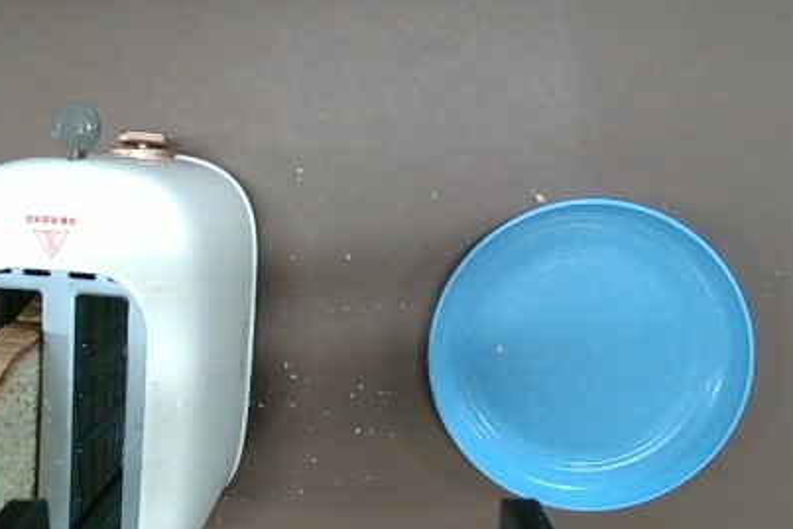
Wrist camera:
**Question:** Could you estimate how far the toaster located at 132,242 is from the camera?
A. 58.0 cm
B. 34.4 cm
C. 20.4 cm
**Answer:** B.

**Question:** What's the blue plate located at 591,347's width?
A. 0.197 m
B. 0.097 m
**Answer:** A.

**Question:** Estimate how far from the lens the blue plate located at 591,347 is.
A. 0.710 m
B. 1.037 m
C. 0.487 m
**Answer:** C.

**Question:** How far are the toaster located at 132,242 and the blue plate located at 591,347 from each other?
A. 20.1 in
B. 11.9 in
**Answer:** B.

